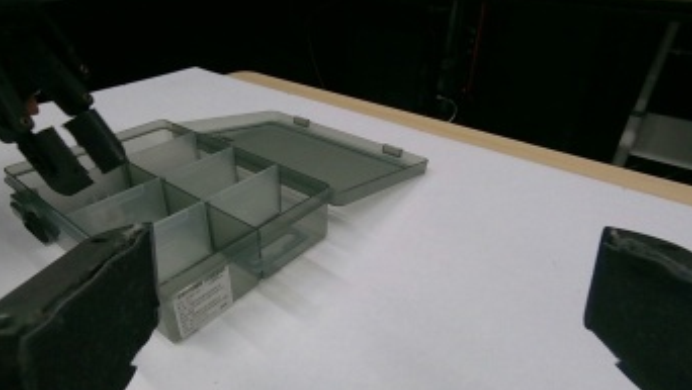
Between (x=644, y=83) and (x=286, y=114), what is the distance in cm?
140.2

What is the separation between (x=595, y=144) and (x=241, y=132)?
1.57m

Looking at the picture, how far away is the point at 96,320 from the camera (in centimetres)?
6.7

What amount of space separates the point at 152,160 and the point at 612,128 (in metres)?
1.68

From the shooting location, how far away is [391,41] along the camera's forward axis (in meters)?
1.72

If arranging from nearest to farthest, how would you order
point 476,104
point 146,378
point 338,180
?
point 146,378
point 338,180
point 476,104

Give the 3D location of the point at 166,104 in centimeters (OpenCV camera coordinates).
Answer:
(-21.9, -11.1, 52.8)

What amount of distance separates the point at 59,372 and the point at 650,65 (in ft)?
5.74

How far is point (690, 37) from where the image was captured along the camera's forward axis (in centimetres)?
150.6

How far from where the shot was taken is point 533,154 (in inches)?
18.70

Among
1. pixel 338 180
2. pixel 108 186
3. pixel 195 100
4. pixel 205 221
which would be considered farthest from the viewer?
pixel 195 100

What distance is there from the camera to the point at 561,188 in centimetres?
37.8

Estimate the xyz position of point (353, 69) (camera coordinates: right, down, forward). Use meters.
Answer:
(0.027, -0.522, 1.847)

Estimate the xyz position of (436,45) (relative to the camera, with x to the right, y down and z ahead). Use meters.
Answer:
(0.355, -0.594, 1.774)

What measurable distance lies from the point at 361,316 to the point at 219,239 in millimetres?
99

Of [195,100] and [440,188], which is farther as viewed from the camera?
[195,100]

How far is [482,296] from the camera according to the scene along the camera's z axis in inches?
10.34

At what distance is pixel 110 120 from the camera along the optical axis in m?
0.48

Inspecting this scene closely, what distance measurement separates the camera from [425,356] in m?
0.22

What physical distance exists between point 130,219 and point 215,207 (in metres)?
0.06

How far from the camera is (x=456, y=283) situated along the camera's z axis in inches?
10.63

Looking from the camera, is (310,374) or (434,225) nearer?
(310,374)

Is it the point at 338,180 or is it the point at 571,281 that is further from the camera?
the point at 338,180
